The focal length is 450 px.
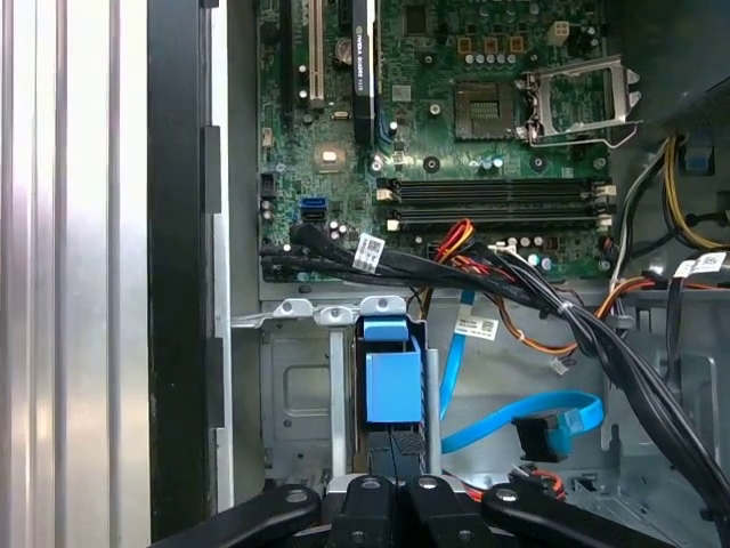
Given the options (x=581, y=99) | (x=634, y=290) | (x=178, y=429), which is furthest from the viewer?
(x=581, y=99)

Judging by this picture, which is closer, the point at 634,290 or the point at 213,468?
the point at 213,468

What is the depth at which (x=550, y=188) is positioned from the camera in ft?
1.009

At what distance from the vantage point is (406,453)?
15.4 cm

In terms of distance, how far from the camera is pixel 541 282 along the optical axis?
0.255 metres

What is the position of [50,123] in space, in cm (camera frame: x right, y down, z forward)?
(-23.3, -11.6, 33.4)

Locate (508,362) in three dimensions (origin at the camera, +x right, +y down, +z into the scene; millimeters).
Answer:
(106, 60, 328)

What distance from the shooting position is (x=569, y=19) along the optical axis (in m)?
0.319

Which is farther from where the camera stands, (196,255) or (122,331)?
(122,331)

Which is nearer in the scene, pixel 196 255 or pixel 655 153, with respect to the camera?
pixel 196 255

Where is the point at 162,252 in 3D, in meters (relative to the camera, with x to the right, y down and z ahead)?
(-0.068, -0.009, 0.155)

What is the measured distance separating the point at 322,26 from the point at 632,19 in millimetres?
205

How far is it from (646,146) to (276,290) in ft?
0.936

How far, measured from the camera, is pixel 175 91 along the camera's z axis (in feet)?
0.514

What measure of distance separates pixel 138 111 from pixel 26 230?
0.121m

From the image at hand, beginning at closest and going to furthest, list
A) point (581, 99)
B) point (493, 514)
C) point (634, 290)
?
point (493, 514) → point (634, 290) → point (581, 99)

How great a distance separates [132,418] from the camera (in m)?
0.329

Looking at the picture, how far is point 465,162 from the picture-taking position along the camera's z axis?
0.315m

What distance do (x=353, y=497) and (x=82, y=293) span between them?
306 millimetres

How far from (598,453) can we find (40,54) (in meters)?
0.506

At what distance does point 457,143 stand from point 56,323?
0.319 meters

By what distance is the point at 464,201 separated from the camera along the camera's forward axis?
1.007ft

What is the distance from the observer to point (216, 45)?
0.536 feet
